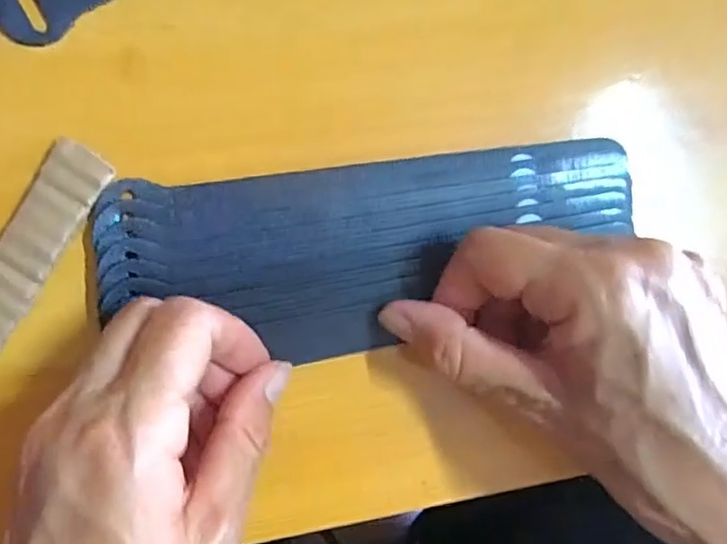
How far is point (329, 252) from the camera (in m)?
0.226
